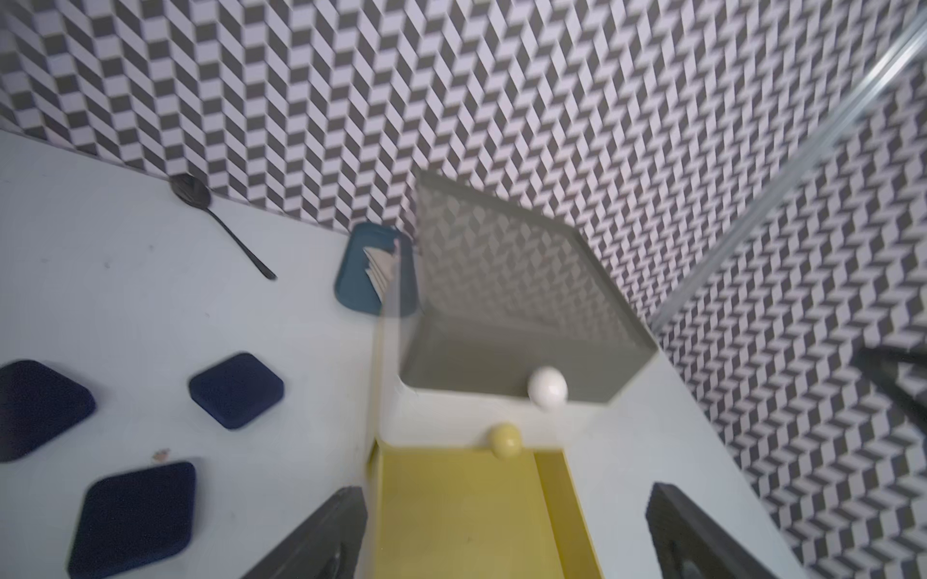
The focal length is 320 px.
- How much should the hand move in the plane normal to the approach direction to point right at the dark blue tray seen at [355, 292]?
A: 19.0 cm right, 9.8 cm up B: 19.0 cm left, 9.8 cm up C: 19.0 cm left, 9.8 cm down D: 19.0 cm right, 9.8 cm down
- C
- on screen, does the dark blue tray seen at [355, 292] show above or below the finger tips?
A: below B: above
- B
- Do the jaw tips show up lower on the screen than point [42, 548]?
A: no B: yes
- A
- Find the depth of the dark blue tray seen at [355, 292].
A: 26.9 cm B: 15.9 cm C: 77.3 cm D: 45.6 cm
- D
